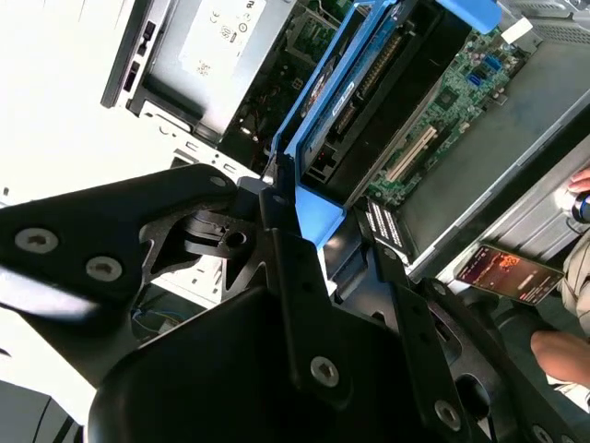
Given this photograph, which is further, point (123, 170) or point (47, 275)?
point (123, 170)

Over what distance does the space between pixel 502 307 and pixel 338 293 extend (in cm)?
85.8

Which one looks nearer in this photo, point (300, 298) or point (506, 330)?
point (300, 298)

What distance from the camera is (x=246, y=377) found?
0.211 feet

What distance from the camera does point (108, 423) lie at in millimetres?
51

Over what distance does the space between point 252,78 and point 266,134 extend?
111 mm

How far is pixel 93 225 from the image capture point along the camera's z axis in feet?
0.241

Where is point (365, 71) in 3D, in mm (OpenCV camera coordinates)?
(26, -54, 133)

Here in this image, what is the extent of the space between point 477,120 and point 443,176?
8.1cm

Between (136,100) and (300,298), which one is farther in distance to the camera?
(136,100)

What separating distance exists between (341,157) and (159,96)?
0.758ft

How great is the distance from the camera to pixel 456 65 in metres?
0.421

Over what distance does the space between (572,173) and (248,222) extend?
0.566 meters

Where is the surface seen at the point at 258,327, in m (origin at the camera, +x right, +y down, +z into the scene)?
(-0.007, 0.022, 0.075)

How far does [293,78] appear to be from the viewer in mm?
434

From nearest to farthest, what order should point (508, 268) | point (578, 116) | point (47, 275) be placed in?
point (47, 275), point (578, 116), point (508, 268)

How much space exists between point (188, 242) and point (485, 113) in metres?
0.450

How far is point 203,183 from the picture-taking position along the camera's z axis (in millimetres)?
103

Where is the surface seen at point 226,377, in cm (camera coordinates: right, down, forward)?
(-1.2, 2.7, 6.3)

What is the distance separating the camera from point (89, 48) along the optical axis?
292mm

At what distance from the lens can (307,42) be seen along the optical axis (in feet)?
1.351

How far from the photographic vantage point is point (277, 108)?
0.452m

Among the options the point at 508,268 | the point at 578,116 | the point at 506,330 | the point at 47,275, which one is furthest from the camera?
the point at 506,330
